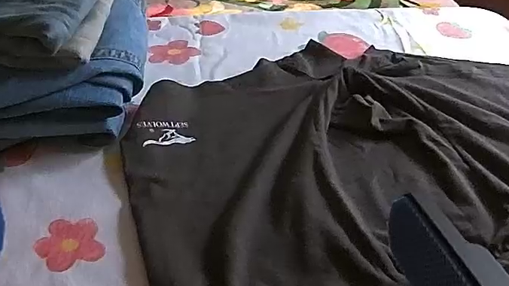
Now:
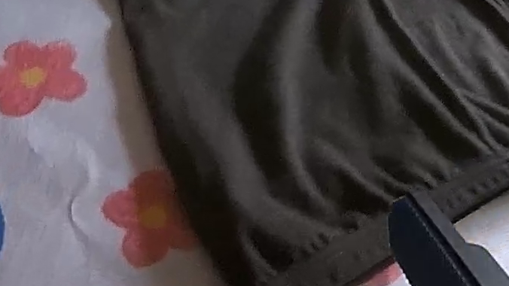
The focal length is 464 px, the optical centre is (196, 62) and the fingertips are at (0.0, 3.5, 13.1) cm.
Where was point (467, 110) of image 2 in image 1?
[377, 250]
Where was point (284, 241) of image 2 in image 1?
out of view
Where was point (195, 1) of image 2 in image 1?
[183, 181]
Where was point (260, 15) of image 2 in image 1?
[231, 188]
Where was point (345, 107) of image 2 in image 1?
[283, 256]
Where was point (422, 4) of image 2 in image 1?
[366, 159]
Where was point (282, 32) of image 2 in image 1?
[241, 205]
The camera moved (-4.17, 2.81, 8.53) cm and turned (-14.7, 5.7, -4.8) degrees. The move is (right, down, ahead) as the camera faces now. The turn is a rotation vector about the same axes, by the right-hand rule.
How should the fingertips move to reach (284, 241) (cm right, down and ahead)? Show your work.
Same point in image 1: out of view, so can't triangulate
Depth ≈ 12.2 cm
Right of the camera ≈ 2.5 cm
Down from the camera ≈ 5.0 cm
From the fingertips = (right, down, depth) - fingertips = (2.5, 5.0, 12.2) - (0.0, 3.5, 13.1) = (2.5, 1.5, -0.9) cm
Between the fingers? maybe
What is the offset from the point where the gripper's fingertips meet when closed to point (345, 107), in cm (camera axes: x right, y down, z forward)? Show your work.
Same point in image 1: (283, 256)
Lens distortion: significant, but it mostly cancels in the depth
Without the rotation = (283, 256) rotated by (14.7, -5.7, 4.8) degrees = (221, 130)
Shift in x = 221 - 345 = -124 px
Pixels from centre = 221 - 196 = 25 px
Depth = (focal length * move right - pixels from centre * move ahead) / shift = (464 * (-4.17) - 25 * 8.53) / (-124) = (-1934.88 - 213.25) / (-124) = -2148.13 / (-124) = 17.3 cm
Right of the camera ≈ 5.8 cm
Down from the camera ≈ 1.7 cm
From the fingertips = (right, down, depth) - fingertips = (5.8, 1.7, 17.3) - (0.0, 3.5, 13.1) = (5.8, -1.8, 4.2) cm
Between the fingers? no
